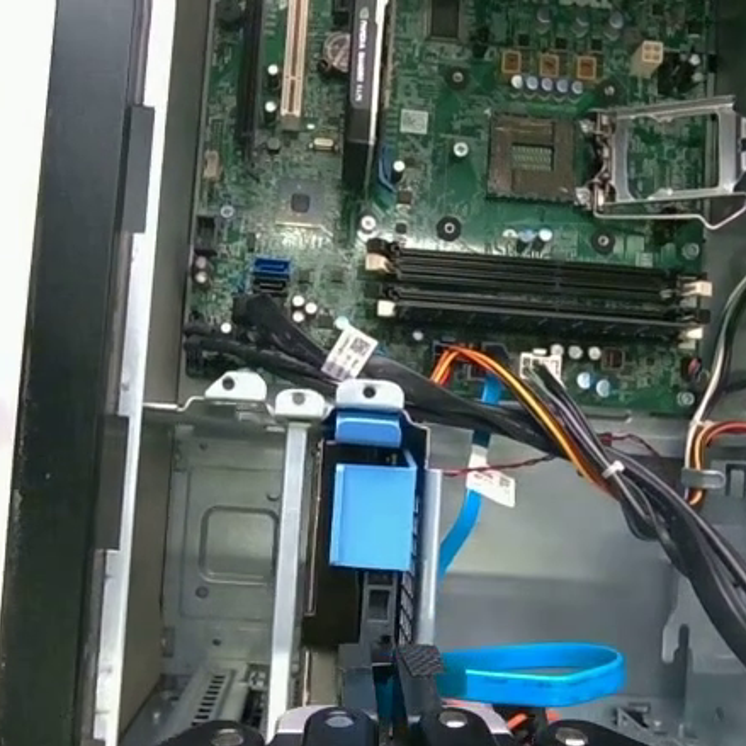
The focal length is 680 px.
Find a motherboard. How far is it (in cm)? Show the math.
Pixel: (406, 153)
Edge pixels: (198, 188), (698, 207)
Size in the image = sqrt((698 - 198)^2 + (207 - 188)^2) = 500 px
Actual size ≈ 23.6 cm
Depth = focal length * actual size / size in the image = 680 * 23.6 / 500 = 32.1 cm
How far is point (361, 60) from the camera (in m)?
0.251
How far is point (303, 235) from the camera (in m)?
0.316
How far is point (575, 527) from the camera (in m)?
0.335
